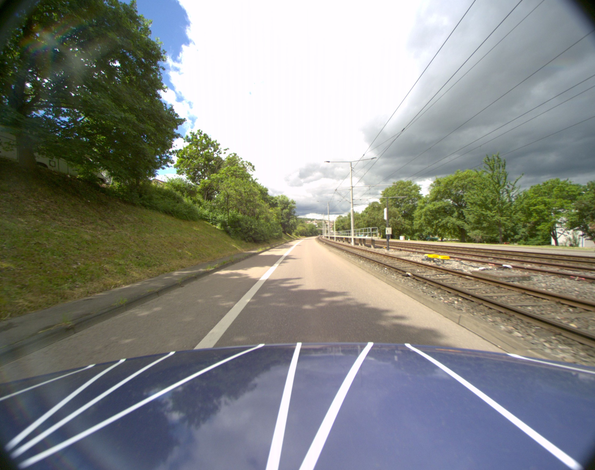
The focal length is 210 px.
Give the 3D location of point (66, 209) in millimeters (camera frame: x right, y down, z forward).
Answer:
(-10205, -1108, 9441)

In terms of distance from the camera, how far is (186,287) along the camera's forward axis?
22.5ft

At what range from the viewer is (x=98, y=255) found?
7237 mm

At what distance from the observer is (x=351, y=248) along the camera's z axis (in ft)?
74.5

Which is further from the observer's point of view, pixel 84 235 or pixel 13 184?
pixel 13 184

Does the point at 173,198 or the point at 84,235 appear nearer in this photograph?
the point at 84,235

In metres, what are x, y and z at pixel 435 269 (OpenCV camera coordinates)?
(5.95, 1.48, 9.02)

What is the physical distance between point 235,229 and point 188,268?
477 inches

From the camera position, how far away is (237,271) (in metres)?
9.86

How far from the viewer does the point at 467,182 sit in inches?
1323

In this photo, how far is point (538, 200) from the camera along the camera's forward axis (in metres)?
47.4

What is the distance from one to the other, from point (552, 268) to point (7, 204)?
778 inches

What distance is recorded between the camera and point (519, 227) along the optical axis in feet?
167

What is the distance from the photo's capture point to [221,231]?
21.6 m

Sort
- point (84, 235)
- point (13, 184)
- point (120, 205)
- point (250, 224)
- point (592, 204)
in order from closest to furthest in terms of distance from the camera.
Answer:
point (84, 235) → point (13, 184) → point (120, 205) → point (250, 224) → point (592, 204)

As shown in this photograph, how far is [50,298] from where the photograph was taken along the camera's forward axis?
4.83 metres

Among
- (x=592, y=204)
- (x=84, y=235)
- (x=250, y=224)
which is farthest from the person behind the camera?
(x=592, y=204)

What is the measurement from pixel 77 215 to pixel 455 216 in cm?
4410

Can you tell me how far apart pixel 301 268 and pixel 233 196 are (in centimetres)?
1243

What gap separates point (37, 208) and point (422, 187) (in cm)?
6708

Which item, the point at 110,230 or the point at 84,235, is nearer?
the point at 84,235

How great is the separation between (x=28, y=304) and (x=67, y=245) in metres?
3.60

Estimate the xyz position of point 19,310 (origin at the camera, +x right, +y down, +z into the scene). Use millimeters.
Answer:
(-5473, 1487, 4196)
